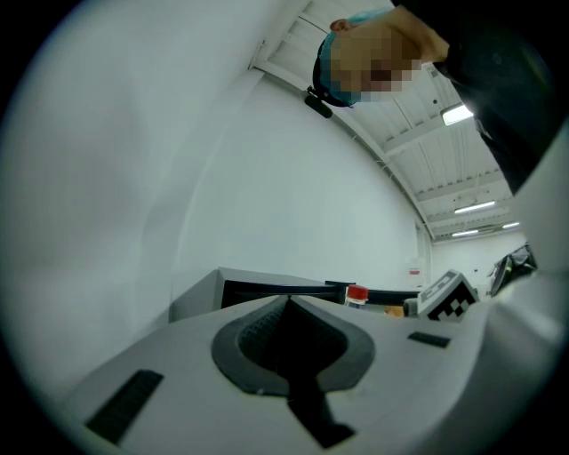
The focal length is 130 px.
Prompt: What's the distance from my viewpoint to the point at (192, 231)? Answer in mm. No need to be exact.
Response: 487

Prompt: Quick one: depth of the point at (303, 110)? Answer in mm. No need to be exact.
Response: 996

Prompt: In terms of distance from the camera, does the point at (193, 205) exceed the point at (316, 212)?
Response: no

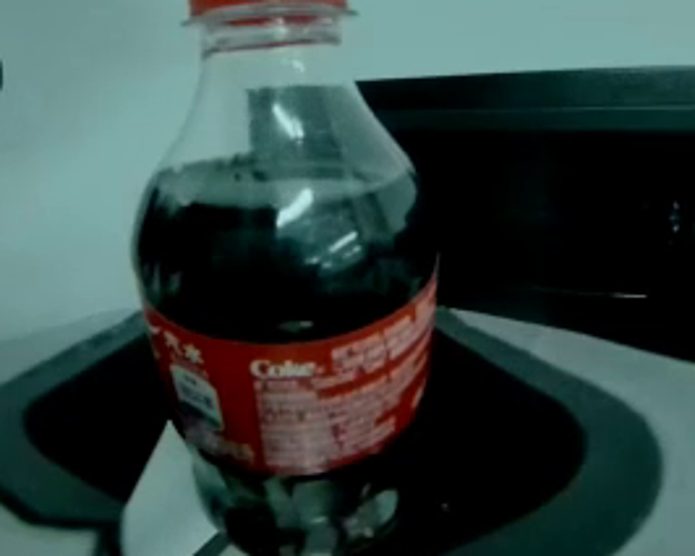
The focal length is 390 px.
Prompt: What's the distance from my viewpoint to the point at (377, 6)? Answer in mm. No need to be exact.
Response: 482

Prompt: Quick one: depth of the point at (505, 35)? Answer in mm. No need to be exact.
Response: 444

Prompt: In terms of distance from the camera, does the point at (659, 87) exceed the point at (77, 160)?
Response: no

